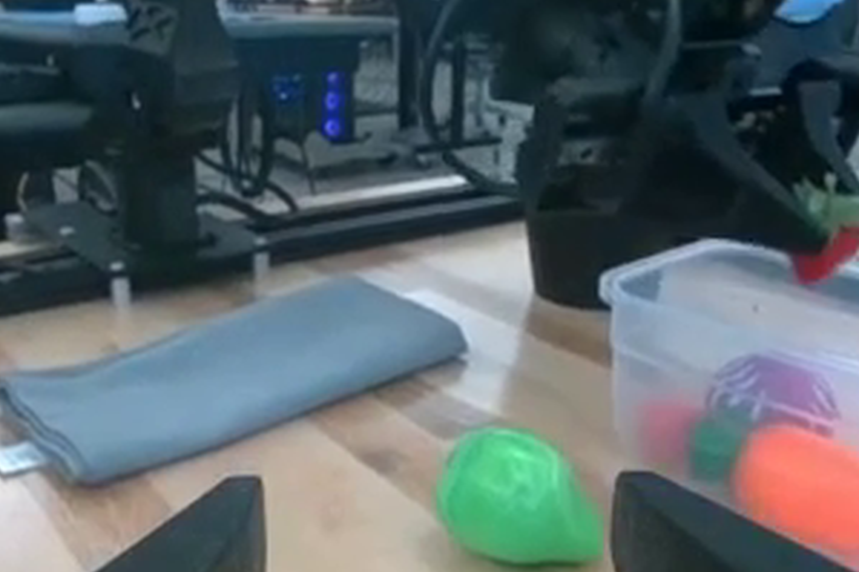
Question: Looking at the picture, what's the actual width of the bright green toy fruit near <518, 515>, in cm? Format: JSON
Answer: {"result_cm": 5.5}

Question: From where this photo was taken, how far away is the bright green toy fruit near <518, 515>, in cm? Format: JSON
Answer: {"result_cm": 33.4}

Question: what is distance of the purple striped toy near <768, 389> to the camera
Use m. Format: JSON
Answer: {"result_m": 0.348}

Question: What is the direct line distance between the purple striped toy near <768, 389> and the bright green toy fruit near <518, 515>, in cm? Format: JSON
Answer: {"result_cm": 10.7}

